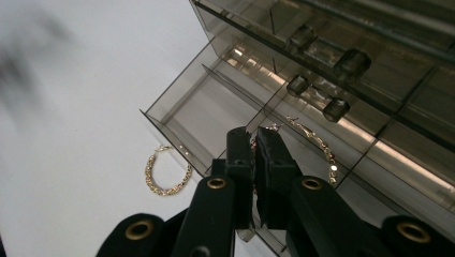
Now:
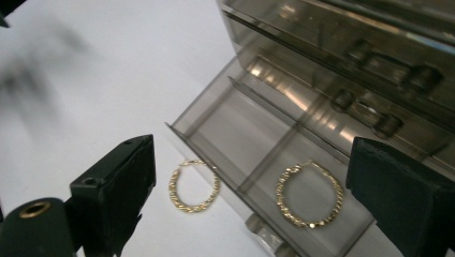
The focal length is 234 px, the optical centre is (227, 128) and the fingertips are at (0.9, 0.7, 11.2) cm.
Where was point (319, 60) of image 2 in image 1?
[275, 47]
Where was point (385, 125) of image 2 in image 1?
[333, 109]
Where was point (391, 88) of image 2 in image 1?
[330, 72]
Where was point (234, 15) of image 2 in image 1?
[201, 4]
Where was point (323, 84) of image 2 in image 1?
[286, 70]
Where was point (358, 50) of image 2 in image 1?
[301, 36]
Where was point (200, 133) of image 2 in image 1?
[175, 120]
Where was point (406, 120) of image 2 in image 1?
[352, 104]
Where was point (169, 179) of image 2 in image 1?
[146, 164]
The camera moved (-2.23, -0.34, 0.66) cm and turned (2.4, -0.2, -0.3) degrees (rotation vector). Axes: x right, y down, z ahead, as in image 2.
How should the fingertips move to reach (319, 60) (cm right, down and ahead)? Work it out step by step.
Same point in image 1: (275, 47)
Lens distortion: small
With the camera's turn undone = (275, 47) rotated by (-2.4, 0.2, 0.3) degrees = (276, 58)
Parallax in x = 276 − 319 = -43 px
Pixels from centre = 276 − 227 = 49 px
Depth = (focal length × move right − pixels from centre × move ahead) ÷ parallax = (234 × (-2.23) − 49 × 0.66) ÷ (-43) = (-521.82 − 32.34) ÷ (-43) = -554.16 ÷ (-43) = 12.9 cm
Right of the camera = (x − centre x) × depth ÷ focal length = (319 − 227) × 12.9 ÷ 234 = 5.1 cm
Down from the camera = (y − centre y) × depth ÷ focal length = (60 − 128) × 12.9 ÷ 234 = -3.7 cm
From the fingertips = (right, down, depth) − fingertips = (5.1, -3.7, 12.9) − (0.9, 0.7, 11.2) = (4.2, -4.4, 1.7) cm
Would closing now pinch that exact spot? no
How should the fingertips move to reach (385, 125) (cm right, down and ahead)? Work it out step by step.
Same point in image 1: (333, 109)
Lens distortion: small
With the camera's turn undone = (333, 109) rotated by (-2.4, 0.2, 0.3) degrees = (334, 119)
Parallax in x = 334 − 385 = -51 px
Pixels from centre = 334 − 227 = 107 px
Depth = (focal length × move right − pixels from centre × move ahead) ÷ parallax = (234 × (-2.23) − 107 × 0.66) ÷ (-51) = (-521.82 − 70.62) ÷ (-51) = -592.44 ÷ (-51) = 11.6 cm
Right of the camera = (x − centre x) × depth ÷ focal length = (385 − 227) × 11.6 ÷ 234 = 7.8 cm
Down from the camera = (y − centre y) × depth ÷ focal length = (125 − 128) × 11.6 ÷ 234 = -0.1 cm
From the fingertips = (right, down, depth) − fingertips = (7.8, -0.1, 11.6) − (0.9, 0.7, 11.2) = (6.9, -0.8, 0.4) cm
Would closing now pinch that exact spot? no
